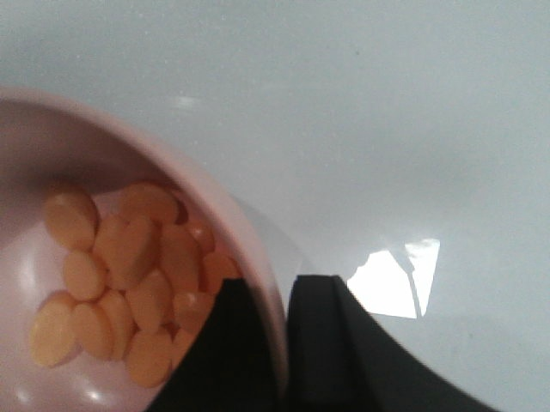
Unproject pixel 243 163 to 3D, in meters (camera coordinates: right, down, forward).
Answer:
(-0.010, -0.012, 0.152)

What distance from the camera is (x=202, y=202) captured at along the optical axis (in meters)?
0.147

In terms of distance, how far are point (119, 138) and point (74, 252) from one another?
0.157 feet

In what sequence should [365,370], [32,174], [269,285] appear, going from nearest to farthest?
[365,370]
[269,285]
[32,174]

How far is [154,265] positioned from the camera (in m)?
0.147

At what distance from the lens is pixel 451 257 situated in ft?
0.497

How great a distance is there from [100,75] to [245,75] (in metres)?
0.051

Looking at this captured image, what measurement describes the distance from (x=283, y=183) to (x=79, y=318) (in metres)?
0.086

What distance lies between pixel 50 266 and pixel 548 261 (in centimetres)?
17.6

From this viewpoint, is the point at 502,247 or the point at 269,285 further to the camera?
the point at 502,247

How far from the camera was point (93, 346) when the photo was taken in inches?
5.91

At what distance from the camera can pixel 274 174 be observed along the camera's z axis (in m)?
0.152

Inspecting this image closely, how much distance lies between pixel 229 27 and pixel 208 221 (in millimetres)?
66

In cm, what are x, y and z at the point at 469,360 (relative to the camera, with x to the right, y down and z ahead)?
(7.3, 6.1, 15.8)

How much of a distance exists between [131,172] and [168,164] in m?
0.012

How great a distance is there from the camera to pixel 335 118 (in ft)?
0.479

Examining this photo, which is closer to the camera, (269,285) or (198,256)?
(269,285)

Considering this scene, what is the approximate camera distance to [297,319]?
94 millimetres

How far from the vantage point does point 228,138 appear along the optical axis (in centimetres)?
15.1

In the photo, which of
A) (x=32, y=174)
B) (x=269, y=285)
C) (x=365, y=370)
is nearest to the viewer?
(x=365, y=370)

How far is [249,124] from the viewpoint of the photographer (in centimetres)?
14.9

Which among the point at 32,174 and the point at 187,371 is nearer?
the point at 187,371

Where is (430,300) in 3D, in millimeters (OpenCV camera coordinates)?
(57, 38, 155)
